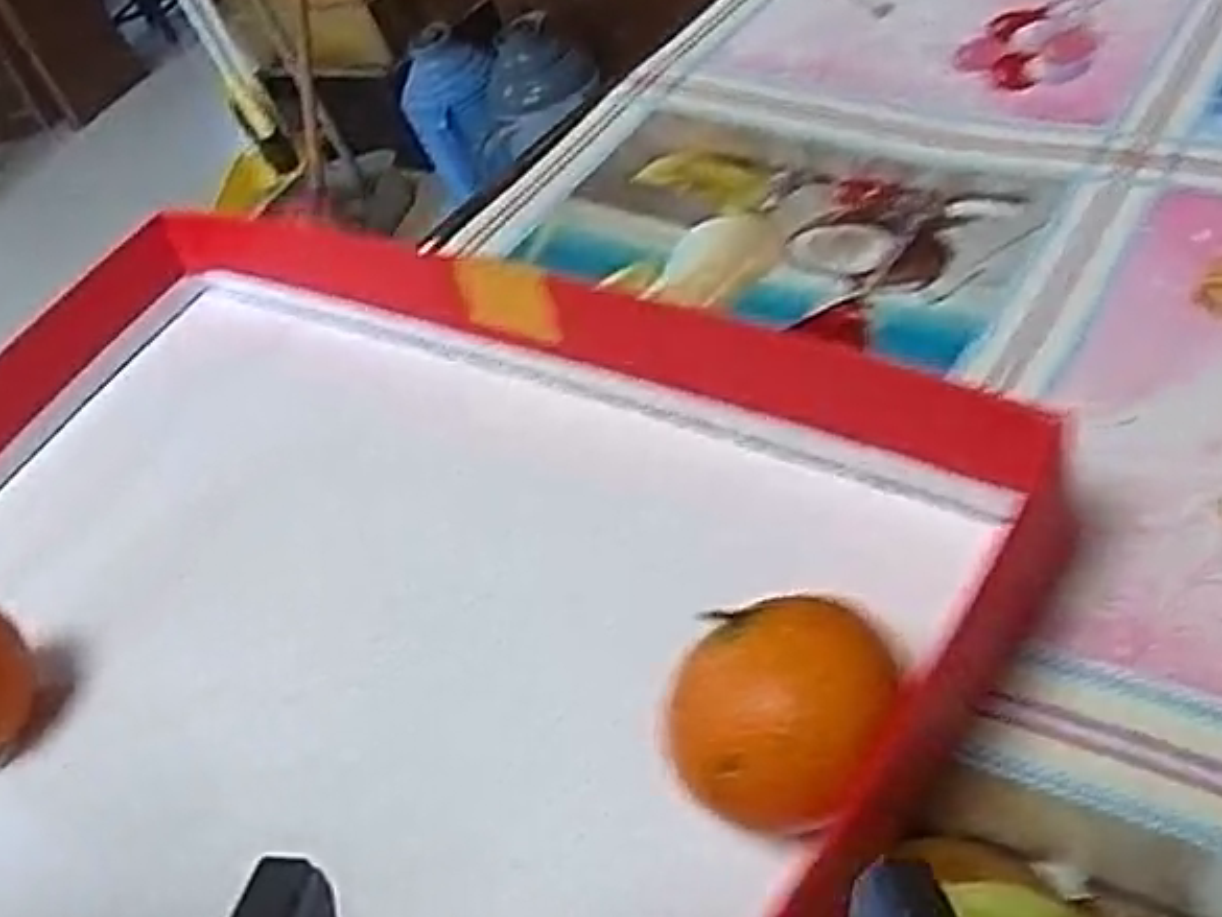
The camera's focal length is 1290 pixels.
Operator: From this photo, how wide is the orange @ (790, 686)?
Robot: 2.9 centimetres.
